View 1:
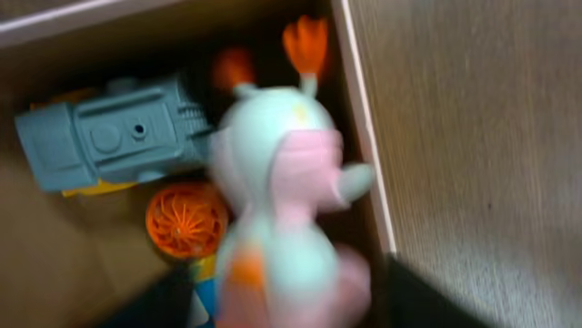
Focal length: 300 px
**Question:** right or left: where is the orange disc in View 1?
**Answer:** left

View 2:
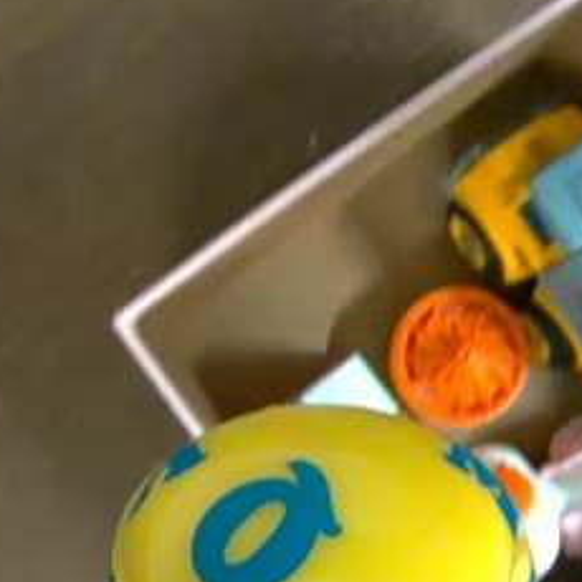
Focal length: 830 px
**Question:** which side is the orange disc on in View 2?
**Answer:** right

